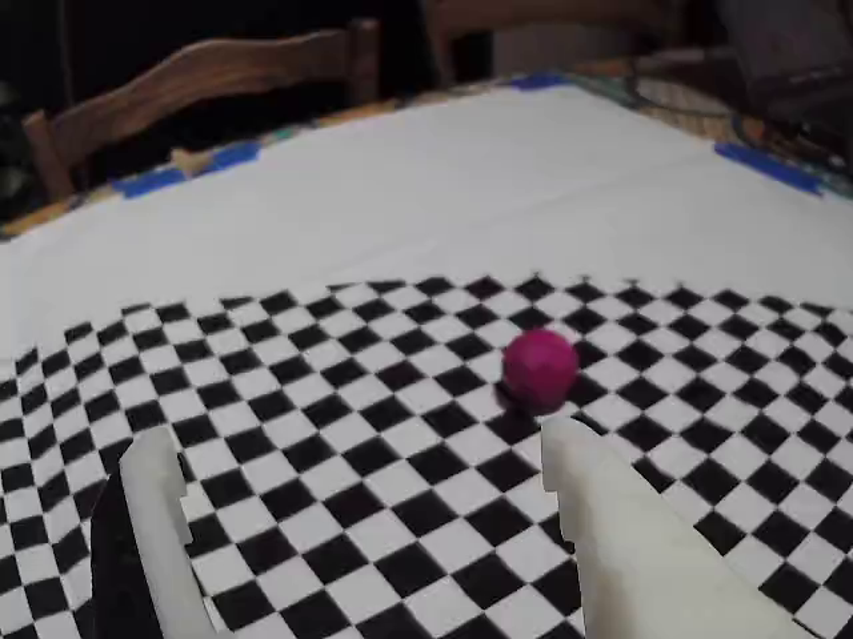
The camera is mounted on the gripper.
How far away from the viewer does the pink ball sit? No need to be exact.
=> 12 inches
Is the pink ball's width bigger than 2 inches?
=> No
